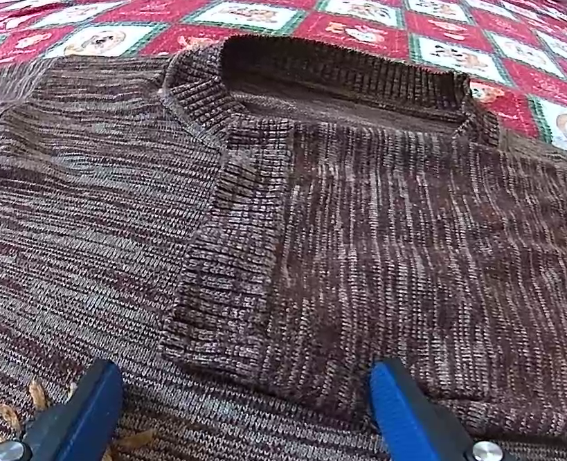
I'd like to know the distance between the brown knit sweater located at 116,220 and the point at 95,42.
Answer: 8.4 inches.
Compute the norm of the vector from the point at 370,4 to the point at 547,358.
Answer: 16.4 inches.
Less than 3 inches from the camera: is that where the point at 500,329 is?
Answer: No.
